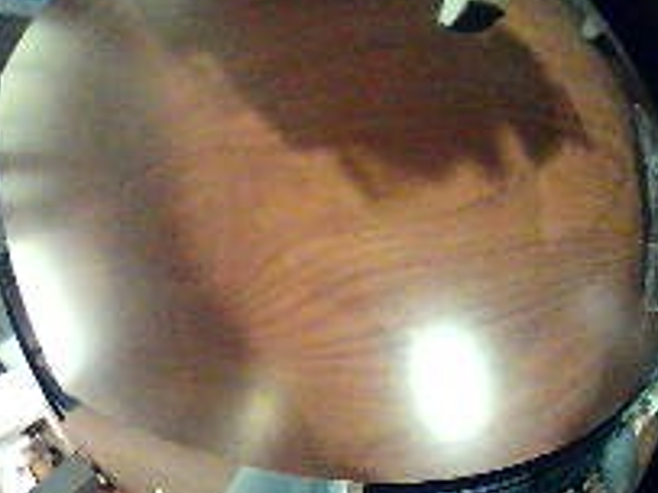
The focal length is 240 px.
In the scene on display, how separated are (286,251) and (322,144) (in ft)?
0.166

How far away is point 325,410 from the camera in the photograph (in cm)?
12.7

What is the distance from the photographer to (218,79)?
10.1cm

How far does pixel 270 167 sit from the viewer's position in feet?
0.352

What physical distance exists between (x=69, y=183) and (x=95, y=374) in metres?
0.214

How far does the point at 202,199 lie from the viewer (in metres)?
0.113

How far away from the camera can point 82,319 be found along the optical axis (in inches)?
5.80

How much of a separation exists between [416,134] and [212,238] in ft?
0.353

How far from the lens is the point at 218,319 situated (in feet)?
0.409

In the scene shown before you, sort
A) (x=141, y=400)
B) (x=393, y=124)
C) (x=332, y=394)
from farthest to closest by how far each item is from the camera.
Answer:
(x=141, y=400), (x=332, y=394), (x=393, y=124)

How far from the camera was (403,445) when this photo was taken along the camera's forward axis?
0.410ft

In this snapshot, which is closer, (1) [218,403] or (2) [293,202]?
(2) [293,202]

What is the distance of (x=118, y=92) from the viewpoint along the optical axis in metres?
0.106

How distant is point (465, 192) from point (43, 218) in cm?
33.8

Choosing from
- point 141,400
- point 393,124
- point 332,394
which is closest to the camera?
point 393,124

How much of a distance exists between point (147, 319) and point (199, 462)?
63.10 inches

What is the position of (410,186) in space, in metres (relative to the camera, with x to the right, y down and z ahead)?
(0.034, -0.025, 0.103)

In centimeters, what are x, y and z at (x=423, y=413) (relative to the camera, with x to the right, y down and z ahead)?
(6.0, 9.1, 12.0)

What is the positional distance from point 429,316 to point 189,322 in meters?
0.135

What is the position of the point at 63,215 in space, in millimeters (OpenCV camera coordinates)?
(-225, -37, 129)

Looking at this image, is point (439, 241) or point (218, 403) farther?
point (218, 403)

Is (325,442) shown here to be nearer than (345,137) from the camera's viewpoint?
No

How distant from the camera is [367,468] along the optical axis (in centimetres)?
13.2
